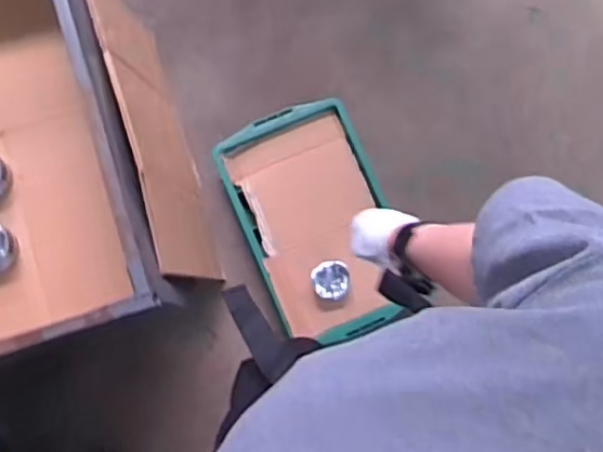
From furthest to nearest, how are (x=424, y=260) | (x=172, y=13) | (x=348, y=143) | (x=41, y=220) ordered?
(x=172, y=13) → (x=348, y=143) → (x=41, y=220) → (x=424, y=260)

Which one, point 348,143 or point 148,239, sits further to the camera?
point 348,143

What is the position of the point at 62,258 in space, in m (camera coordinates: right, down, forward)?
(-0.418, 0.058, 1.174)

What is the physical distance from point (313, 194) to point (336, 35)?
460 millimetres

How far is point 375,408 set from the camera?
0.30 meters

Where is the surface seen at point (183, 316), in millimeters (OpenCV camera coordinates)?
(-263, 202, 1492)

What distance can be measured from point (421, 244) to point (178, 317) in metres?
0.93

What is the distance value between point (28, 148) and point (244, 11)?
0.73 m

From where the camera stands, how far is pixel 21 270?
1150mm

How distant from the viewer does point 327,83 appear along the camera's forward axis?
5.559 ft

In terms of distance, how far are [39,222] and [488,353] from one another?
104.9 cm

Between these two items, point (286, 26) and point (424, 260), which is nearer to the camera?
point (424, 260)

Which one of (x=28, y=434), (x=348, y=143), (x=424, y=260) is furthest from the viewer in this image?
(x=348, y=143)

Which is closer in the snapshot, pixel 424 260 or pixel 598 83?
pixel 424 260

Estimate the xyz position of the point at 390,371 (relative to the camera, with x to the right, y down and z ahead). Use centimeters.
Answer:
(4.1, 6.7, 30.5)

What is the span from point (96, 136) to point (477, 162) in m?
1.02

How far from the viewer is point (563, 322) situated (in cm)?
24.7

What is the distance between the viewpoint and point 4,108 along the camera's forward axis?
3.940 ft

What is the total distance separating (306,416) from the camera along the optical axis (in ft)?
1.07

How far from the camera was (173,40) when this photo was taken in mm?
1666

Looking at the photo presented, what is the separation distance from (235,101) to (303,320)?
2.034 feet

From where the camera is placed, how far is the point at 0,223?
1144 mm

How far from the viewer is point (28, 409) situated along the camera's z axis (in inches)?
53.31
